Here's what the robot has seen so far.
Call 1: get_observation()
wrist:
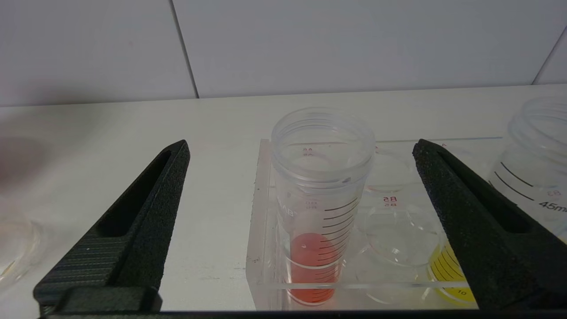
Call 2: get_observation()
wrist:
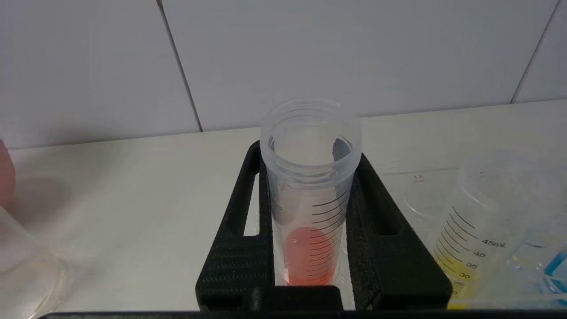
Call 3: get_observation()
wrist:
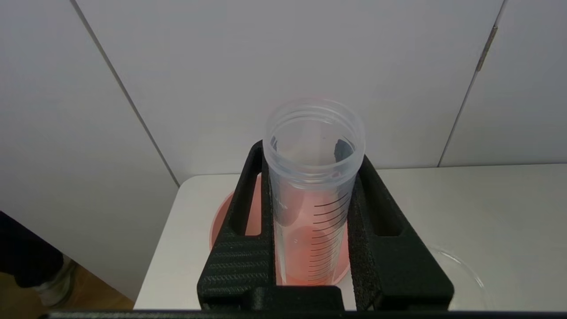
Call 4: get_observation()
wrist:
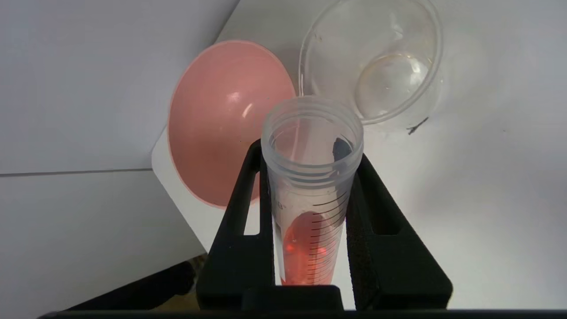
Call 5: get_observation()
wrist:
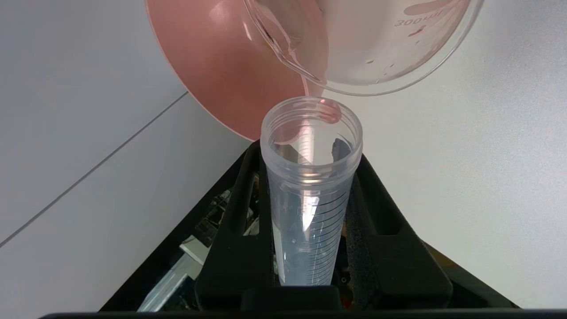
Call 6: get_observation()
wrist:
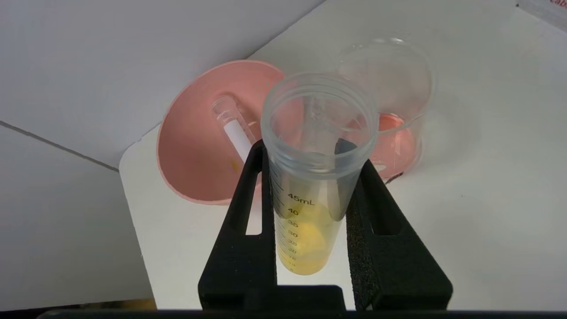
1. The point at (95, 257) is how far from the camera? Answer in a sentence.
It's roughly 56.9 centimeters from the lens.
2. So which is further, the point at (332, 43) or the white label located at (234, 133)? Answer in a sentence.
The point at (332, 43) is deeper.
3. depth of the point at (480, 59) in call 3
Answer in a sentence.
Its depth is about 29.7 centimeters.
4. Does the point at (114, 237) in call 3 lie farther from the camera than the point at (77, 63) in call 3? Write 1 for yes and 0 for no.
1
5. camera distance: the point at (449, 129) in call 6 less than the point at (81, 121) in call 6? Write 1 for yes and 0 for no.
1
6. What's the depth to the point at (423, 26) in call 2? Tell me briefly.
About 29.6 centimeters.
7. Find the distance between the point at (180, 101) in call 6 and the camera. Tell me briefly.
30.4 centimeters from the camera.
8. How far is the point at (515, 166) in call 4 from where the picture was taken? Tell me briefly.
Maybe 21.2 centimeters.
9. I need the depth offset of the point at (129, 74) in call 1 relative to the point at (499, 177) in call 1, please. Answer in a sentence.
The point at (129, 74) in call 1 is farther by 24.1 centimeters.
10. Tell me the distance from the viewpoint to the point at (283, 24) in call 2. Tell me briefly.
Looks like 29.6 centimeters.
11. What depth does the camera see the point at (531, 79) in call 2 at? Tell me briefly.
33.4 centimeters or so.
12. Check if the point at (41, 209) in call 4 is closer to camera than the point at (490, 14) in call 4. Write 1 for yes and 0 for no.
0
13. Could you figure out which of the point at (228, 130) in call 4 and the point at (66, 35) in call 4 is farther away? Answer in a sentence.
The point at (228, 130) in call 4 lies farther out.
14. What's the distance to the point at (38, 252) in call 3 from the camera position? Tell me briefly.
About 101.4 centimeters.
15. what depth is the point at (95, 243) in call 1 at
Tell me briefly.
About 6.9 centimeters.
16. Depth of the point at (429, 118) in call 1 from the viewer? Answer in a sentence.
I'd say 29.6 centimeters.
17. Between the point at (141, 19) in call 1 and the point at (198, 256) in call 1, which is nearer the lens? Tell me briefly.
The point at (198, 256) in call 1, I think.
